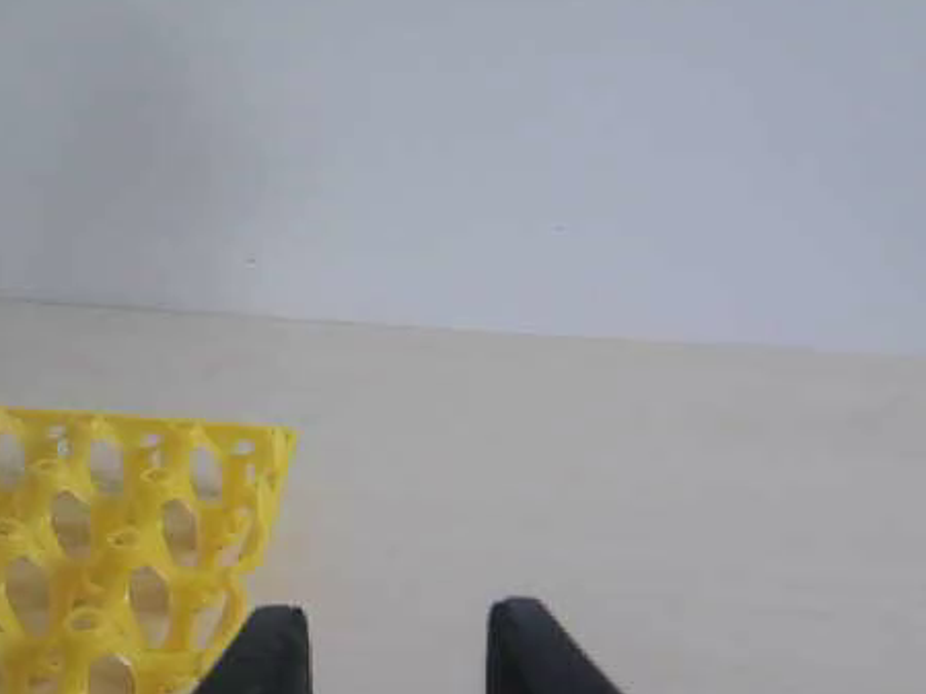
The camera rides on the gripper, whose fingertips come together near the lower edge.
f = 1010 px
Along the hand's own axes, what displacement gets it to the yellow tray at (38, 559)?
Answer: Left: 133 mm / down: 124 mm / forward: 250 mm.
